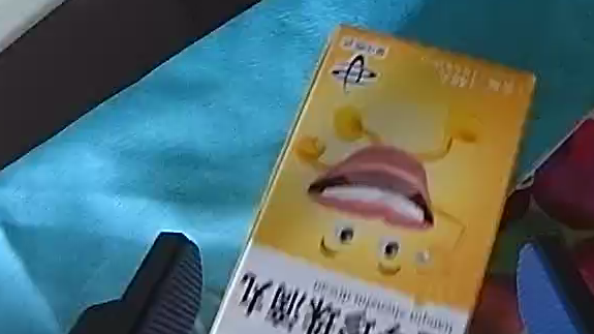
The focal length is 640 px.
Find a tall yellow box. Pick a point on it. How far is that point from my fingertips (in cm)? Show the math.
Where the fingertips would meet: pixel (356, 238), depth ≈ 13.1 cm
Tall yellow box: pixel (347, 304), depth ≈ 12.5 cm
Forward = object depth - fingertip depth = 12.5 - 13.1 = -0.6 cm
Right of the fingertips ≈ -0.2 cm
Down from the fingertips ≈ 1.3 cm
Straight-line distance = sqrt(forward^2 + right^2 + down^2) = sqrt((-0.6)^2 + (-0.2)^2 + 1.3^2) = 1.4 cm
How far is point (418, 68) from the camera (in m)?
0.148
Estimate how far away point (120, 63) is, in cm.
19.7
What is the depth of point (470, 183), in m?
0.135
